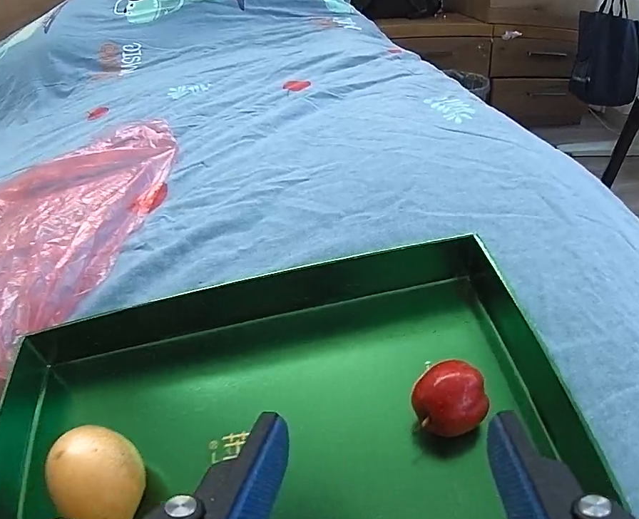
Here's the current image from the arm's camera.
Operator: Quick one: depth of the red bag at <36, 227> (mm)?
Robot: 387 millimetres
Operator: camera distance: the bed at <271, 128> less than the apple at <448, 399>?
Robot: no
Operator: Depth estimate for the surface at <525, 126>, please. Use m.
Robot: 1.506 metres
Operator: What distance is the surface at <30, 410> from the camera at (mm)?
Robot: 223 millimetres
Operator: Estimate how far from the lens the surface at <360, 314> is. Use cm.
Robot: 24.7 centimetres
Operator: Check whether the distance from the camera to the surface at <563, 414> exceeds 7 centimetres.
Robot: yes
